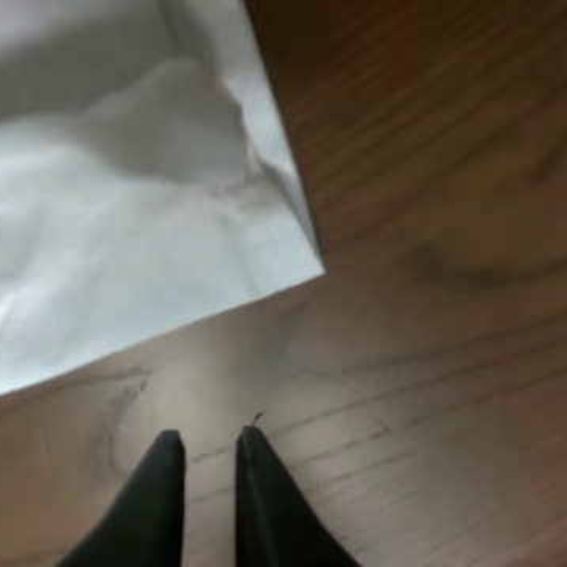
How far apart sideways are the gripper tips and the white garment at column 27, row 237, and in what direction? From here, 7.3 cm to the left.
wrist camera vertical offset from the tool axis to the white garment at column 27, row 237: Jog 0.3 cm up.
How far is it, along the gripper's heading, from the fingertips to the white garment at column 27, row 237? About 11.8 cm, forward only.
